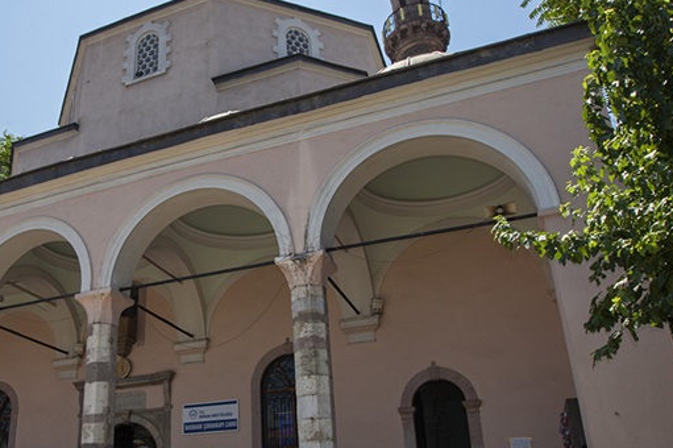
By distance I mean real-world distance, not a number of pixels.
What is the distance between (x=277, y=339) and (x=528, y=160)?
5.54m

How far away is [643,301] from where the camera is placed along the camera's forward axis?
16.7 ft

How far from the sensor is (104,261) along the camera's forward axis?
8990 millimetres

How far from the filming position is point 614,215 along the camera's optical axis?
5231mm

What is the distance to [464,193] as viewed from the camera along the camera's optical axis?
10800 millimetres

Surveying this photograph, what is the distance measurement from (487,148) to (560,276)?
167 cm

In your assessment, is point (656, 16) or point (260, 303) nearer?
point (656, 16)

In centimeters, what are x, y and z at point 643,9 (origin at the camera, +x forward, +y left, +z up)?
(538, -216, 152)

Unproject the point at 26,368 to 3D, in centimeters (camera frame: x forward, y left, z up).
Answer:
(1305, 640, -298)

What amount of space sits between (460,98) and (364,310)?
408 centimetres

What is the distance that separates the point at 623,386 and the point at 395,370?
4435 mm

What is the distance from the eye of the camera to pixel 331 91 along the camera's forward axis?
28.0ft

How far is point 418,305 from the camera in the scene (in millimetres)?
10924

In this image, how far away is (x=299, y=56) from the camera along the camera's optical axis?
12179mm

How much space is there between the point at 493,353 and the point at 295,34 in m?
7.47

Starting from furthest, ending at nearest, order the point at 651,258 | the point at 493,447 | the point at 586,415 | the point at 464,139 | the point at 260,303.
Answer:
the point at 260,303, the point at 493,447, the point at 464,139, the point at 586,415, the point at 651,258

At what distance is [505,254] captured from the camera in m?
10.8

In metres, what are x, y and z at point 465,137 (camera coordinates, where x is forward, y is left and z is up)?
(8.05, -1.41, 0.95)

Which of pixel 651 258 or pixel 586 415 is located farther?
pixel 586 415

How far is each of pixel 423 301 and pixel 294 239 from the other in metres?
3.50

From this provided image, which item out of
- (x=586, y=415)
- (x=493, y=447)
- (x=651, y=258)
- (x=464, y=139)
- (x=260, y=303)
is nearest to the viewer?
(x=651, y=258)

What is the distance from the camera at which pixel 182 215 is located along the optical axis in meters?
9.95

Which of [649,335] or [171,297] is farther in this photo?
[171,297]
